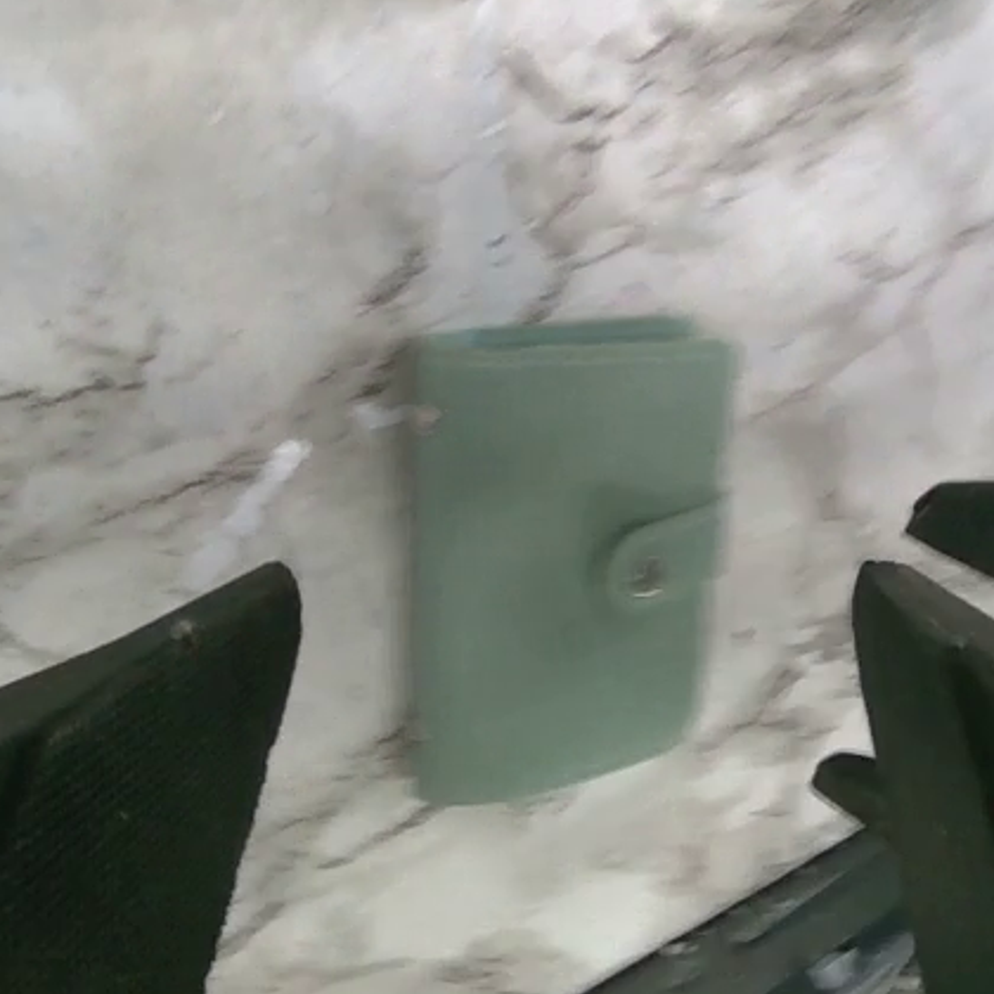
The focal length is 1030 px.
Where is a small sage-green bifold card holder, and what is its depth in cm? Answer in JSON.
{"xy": [569, 417], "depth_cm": 22.7}
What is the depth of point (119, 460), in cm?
18.4
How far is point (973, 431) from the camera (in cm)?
34.0
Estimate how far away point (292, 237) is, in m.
0.193
